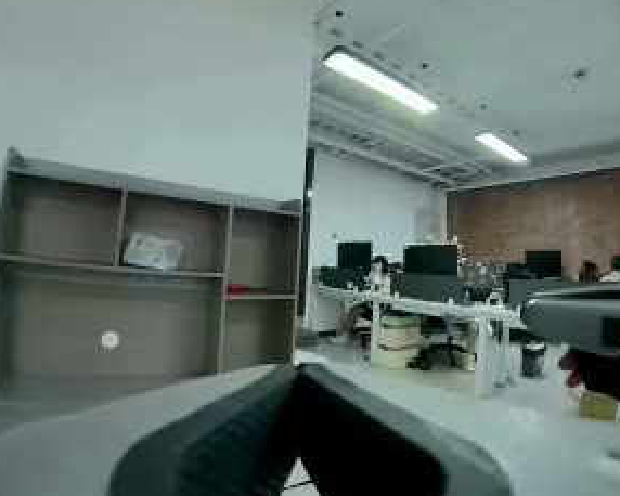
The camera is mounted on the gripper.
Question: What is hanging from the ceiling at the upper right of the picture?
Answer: Those are long, lit ceiling lights.

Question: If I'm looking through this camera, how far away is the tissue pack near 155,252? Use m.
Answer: 0.84 m

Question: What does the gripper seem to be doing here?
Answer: Facing a desk shelf, perhaps tidying it

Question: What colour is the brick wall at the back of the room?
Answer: Reddish brown

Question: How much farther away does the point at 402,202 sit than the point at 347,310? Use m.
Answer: 0.73 m

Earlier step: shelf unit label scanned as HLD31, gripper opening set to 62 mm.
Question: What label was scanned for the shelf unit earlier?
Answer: HLD31

